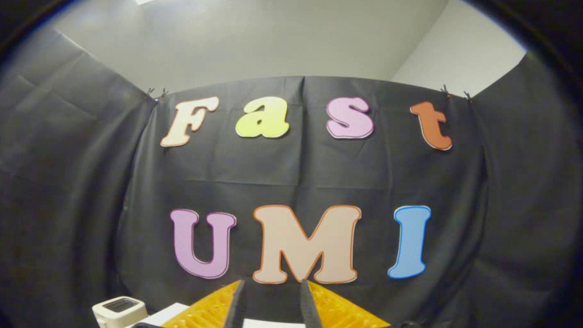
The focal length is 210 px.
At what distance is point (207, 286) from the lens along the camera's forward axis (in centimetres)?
61.5

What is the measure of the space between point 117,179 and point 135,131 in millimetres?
311

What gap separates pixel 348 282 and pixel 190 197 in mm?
693

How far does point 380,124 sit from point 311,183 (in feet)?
1.349

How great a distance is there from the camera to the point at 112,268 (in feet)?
1.945

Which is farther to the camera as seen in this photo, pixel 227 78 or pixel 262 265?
pixel 227 78

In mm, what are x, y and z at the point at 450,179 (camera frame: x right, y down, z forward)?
(639, 35, 665)

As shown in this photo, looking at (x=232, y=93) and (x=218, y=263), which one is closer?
(x=218, y=263)

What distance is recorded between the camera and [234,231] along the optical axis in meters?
0.674

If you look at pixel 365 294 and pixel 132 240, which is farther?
pixel 132 240

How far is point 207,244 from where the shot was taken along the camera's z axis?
0.676 m

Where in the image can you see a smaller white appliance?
[119,313]

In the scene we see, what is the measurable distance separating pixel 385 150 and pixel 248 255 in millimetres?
665

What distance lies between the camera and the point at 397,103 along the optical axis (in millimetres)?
849

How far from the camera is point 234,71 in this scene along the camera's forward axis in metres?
2.023

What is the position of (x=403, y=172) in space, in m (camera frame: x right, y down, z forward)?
(0.410, 0.019, 0.696)

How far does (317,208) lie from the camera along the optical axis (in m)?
0.672

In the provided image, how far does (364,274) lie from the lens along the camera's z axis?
0.574 metres
